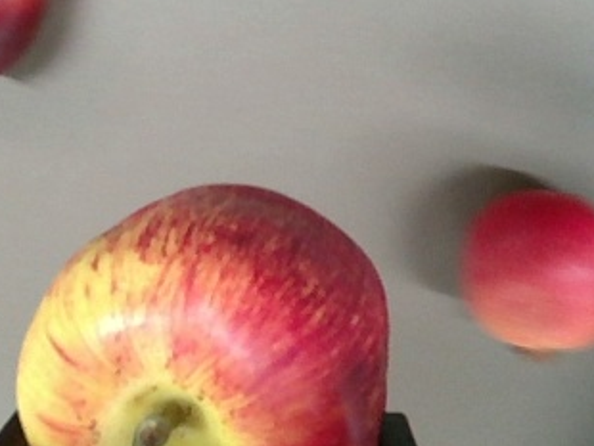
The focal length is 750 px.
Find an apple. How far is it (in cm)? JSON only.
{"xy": [200, 379], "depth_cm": 12.0}
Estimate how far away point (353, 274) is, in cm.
13.5
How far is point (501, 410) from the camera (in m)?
0.434
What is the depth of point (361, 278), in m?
0.136
